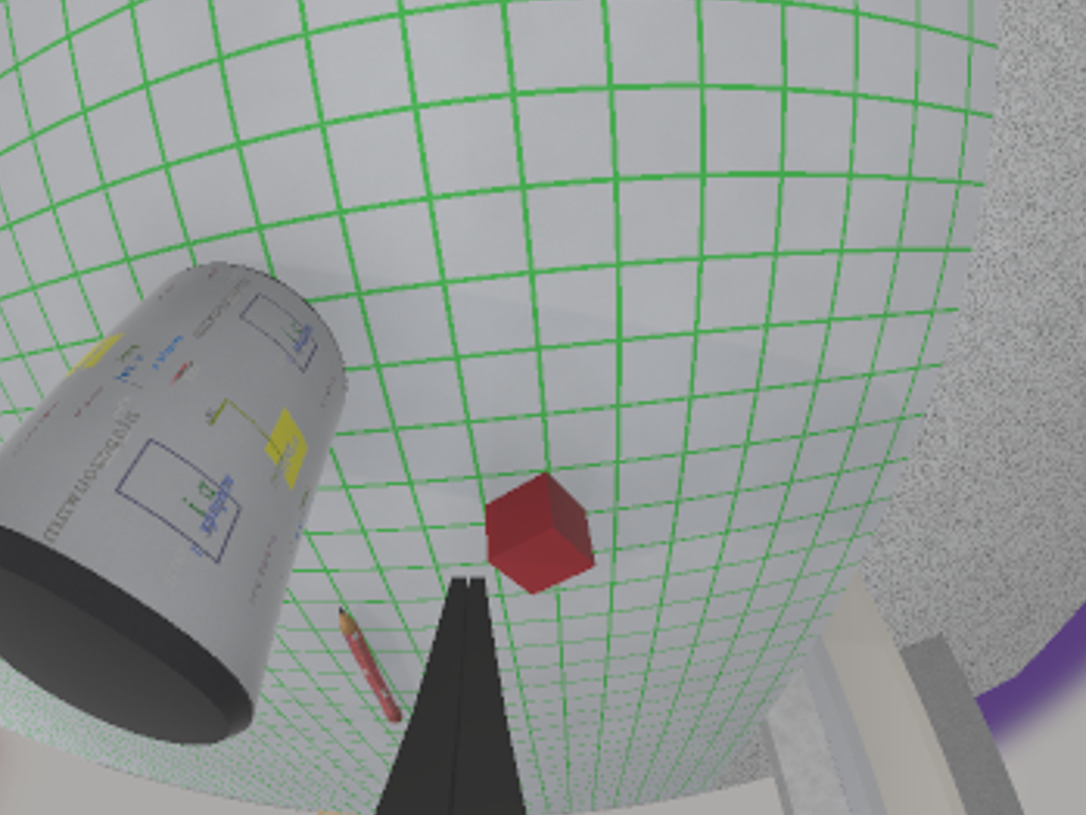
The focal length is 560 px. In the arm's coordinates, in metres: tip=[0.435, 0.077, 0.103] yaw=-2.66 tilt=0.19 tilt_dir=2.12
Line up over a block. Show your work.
Block: at (539, 533)
Where the gripper would land: (471, 477)
Error right in the image ≈ 0.022 m
Error up in the image ≈ 0.000 m
Image right, in the arm's axes = (cos(yaw), sin(yaw)) = (cos(-2.66), sin(-2.66)) = (-0.886, -0.463)
Image up, in the arm's axes = (-sin(yaw), cos(yaw)) = (0.463, -0.886)
Move = error right · image right + error up · image up = 0.022 · (-0.886, -0.463) + 0.000 · (0.463, -0.886) = (-0.019, -0.010) m
Target = tip + move = (0.435, 0.077) + (-0.019, -0.010) = (0.416, 0.067) m
Distance to move = √((-0.019)² + (-0.010)²) = 0.021 m
Already lined up (within 0.02 m)? 0.021 ≥ 0.02, so no
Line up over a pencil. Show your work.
Pencil: at (362, 651)
Where the gripper would land: (471, 477)
Error right in the image ≈ -0.060 m
Error up in the image ≈ -0.112 m
Image right, in the arm's axes = (cos(yaw), sin(yaw)) = (cos(-2.66), sin(-2.66)) = (-0.886, -0.463)
Image up, in the arm's axes = (-sin(yaw), cos(yaw)) = (0.463, -0.886)
Move = error right · image right + error up · image up = -0.060 · (-0.886, -0.463) + (-0.112) · (0.463, -0.886) = (0.001, 0.127) m
Target = tip + move = (0.435, 0.077) + (0.001, 0.127) = (0.436, 0.204) m
Distance to move = √(0.001² + 0.127²) = 0.127 m
Already lined up (within 0.02 m)? 0.127 ≥ 0.02, so no
